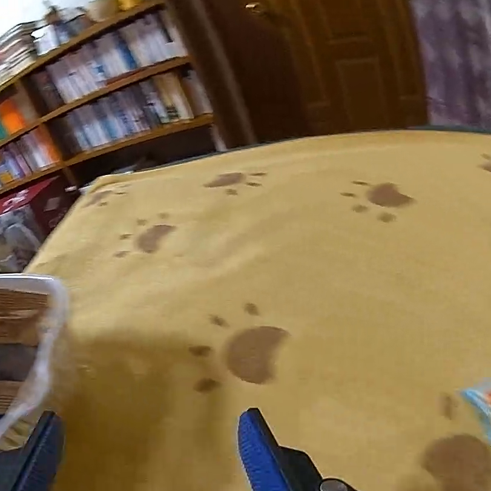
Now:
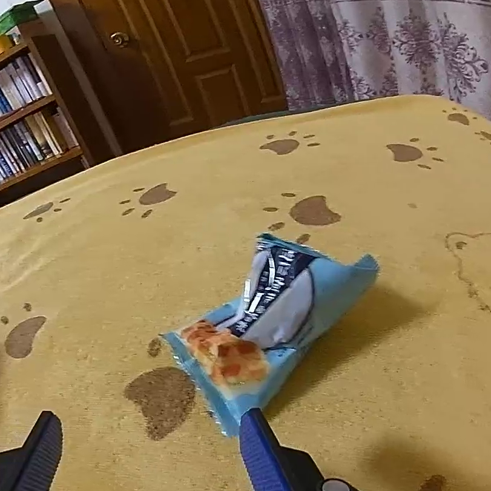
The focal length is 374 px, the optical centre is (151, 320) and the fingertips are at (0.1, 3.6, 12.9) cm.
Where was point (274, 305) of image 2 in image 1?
out of view
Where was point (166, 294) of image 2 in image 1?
[444, 335]
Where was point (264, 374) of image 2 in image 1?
out of view
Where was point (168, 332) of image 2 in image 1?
[464, 390]
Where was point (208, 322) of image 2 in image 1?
out of view
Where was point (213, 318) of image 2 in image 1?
out of view
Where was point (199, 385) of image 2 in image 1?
out of view
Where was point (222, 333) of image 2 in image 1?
out of view
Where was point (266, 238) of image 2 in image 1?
out of view
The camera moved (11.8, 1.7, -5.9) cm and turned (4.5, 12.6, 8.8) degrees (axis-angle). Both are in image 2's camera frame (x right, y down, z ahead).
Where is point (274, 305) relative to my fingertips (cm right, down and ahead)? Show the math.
Match in image 1: out of view, so can't triangulate
Estimated depth: about 15.9 cm
Right of the camera: about 5.4 cm
Down from the camera: about -0.6 cm
Offset = (right, down, depth) - fingertips = (5.4, -0.6, 15.9) - (0.1, 3.6, 12.9) = (5.3, -4.2, 3.0) cm
Between the fingers? no
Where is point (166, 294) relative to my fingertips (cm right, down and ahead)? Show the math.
Match in image 1: (444, 335)
Lens distortion: too large to triangulate
Estimated depth: about 25.3 cm
Right of the camera = (x - centre x) * depth / focal length = (166 - 151) * 25.3 / 374 = 1.0 cm
Down from the camera = (y - centre y) * depth / focal length = (294 - 320) * 25.3 / 374 = -1.8 cm
Offset = (right, down, depth) - fingertips = (1.0, -1.8, 25.3) - (0.1, 3.6, 12.9) = (0.9, -5.4, 12.4) cm
Between the fingers? no
